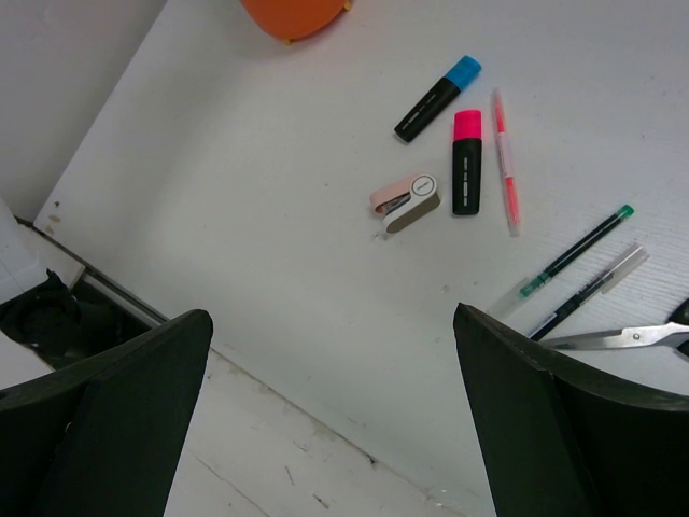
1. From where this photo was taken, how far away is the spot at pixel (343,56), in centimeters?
The spot at pixel (343,56) sits about 51.6 centimeters away.
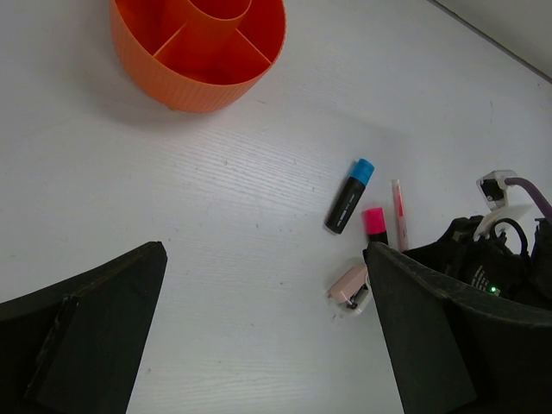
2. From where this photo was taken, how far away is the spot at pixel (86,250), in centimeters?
The spot at pixel (86,250) sits about 31.1 centimeters away.
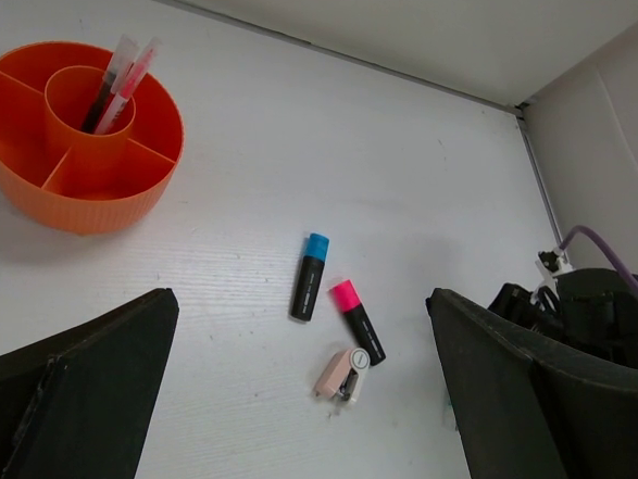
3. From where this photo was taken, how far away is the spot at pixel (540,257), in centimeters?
The spot at pixel (540,257) sits about 51.0 centimeters away.
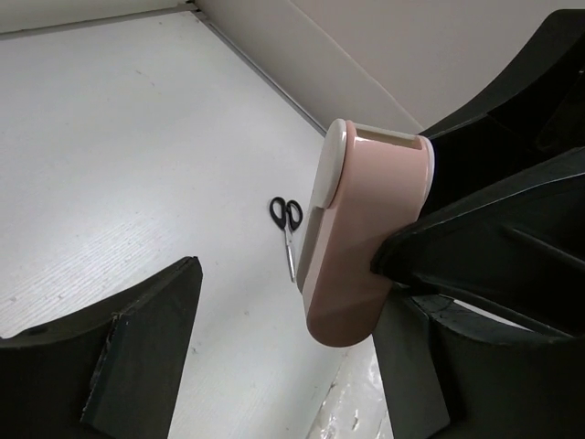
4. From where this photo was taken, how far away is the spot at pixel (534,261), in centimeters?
The spot at pixel (534,261) sits about 10.2 centimeters away.
